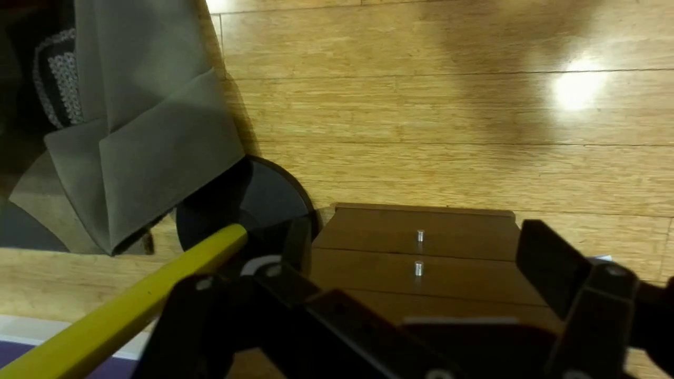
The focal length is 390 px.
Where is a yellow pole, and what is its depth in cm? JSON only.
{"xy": [142, 295], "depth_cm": 56.7}
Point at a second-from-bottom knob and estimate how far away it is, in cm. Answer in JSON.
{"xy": [418, 268], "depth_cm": 52.1}
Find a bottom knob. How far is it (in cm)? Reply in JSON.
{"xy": [420, 235], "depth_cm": 63.9}
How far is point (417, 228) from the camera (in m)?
0.69
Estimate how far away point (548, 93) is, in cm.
73.4
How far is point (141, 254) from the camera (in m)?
1.03
